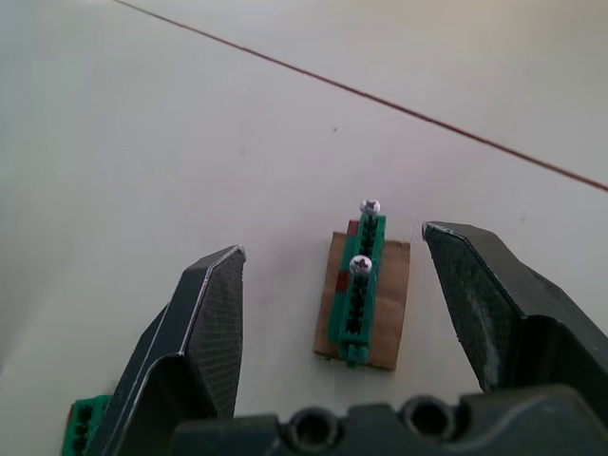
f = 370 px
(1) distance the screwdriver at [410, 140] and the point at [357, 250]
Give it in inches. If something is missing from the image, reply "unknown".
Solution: unknown
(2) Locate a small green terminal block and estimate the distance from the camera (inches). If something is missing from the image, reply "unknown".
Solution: [360, 286], 4.5 inches
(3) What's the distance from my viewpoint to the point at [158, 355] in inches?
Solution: Approximately 2.4 inches.
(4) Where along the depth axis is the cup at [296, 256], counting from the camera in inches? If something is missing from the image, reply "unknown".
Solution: unknown
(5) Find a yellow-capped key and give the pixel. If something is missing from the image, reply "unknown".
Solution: unknown
